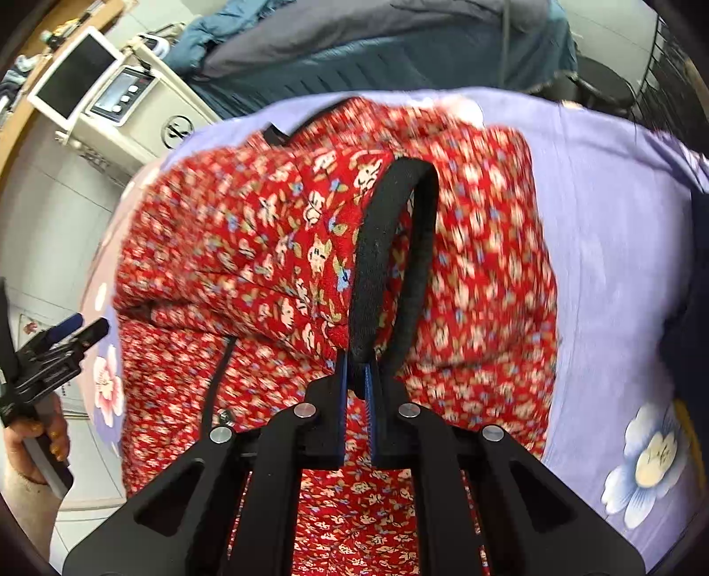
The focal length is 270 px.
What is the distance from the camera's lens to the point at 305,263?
0.450 feet

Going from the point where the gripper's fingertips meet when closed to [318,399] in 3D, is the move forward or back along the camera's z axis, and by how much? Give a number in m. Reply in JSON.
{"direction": "back", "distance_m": 0.049}

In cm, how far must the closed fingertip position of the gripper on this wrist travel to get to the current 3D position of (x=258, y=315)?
7.2

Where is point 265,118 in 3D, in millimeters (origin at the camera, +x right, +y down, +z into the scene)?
(-146, -283, 370)

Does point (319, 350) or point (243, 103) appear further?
point (243, 103)

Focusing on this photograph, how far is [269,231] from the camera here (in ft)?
0.498

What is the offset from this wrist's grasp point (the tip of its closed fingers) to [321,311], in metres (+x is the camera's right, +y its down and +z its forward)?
(-0.017, -0.026, 0.004)

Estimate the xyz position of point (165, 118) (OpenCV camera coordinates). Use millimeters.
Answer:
(-667, -608, 650)

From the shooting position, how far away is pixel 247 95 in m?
0.964

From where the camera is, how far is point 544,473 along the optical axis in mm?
42

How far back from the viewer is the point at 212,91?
0.954m

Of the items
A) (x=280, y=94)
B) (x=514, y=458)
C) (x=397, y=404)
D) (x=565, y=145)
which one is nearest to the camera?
(x=514, y=458)

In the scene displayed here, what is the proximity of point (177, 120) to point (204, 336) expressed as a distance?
3.161 feet

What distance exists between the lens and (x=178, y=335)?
21.7cm

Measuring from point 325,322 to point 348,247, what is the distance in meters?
0.039

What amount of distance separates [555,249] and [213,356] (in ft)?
0.999

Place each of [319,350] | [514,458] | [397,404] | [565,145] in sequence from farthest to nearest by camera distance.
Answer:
[565,145] → [319,350] → [397,404] → [514,458]

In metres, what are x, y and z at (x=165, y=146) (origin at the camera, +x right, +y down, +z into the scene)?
(-0.673, -0.515, 0.706)

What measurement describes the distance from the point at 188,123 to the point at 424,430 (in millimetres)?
1141

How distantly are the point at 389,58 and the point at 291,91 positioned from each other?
0.485 meters

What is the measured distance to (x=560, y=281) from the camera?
18.1 centimetres

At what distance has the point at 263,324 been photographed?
16.1 cm

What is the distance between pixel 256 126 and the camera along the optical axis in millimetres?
372

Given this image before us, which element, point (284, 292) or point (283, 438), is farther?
point (284, 292)

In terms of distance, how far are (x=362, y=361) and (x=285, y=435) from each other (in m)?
0.045

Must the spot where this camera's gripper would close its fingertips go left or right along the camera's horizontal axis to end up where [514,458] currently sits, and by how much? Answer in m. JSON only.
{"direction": "right", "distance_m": 0.038}

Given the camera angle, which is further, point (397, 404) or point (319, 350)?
point (319, 350)
